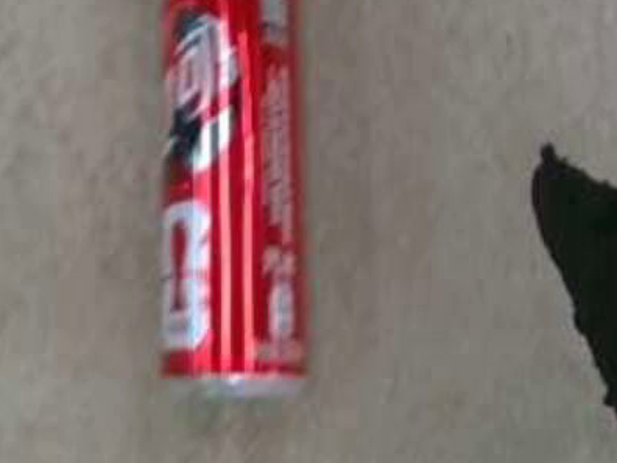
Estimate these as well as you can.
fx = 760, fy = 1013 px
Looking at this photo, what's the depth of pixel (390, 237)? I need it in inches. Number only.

13.1

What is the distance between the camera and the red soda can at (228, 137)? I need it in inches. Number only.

11.2

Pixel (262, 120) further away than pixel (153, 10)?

nope

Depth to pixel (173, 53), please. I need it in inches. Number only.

11.6

